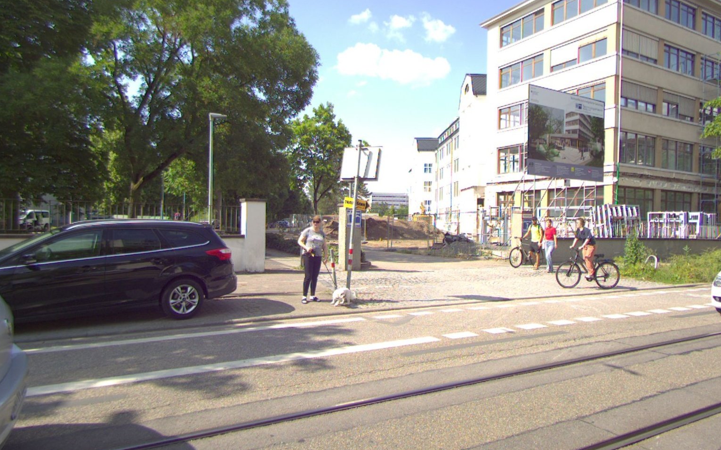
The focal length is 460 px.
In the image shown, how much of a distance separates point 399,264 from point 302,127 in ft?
91.1

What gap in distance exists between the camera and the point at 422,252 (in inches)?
837

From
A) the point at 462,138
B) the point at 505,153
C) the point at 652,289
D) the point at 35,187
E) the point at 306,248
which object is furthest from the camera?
the point at 462,138

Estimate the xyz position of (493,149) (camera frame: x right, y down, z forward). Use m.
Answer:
(13.06, -7.16, 45.85)

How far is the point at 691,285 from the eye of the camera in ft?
42.2

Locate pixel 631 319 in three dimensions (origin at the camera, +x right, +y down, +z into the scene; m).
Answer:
(4.37, 1.47, 7.58)

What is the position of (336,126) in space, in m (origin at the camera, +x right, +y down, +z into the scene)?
(-2.27, -8.93, 43.48)

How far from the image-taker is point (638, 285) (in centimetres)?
1289

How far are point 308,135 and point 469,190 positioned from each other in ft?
87.1

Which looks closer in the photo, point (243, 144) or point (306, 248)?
point (306, 248)

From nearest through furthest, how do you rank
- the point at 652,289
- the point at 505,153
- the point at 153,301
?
the point at 153,301 < the point at 652,289 < the point at 505,153

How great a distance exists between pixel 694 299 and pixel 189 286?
10275 millimetres

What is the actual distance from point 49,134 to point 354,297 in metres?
12.3

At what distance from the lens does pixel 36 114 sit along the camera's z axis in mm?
17116

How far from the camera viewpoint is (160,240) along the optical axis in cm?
723

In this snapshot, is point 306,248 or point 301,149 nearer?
point 306,248

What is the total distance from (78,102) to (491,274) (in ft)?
46.6

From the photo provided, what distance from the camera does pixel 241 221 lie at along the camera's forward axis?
12355mm

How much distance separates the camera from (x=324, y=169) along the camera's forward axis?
41.1 m

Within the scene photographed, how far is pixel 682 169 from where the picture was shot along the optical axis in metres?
40.8

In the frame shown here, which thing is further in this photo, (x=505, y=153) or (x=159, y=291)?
(x=505, y=153)

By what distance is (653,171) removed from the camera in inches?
1520

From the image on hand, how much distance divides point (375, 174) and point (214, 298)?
3.92 m
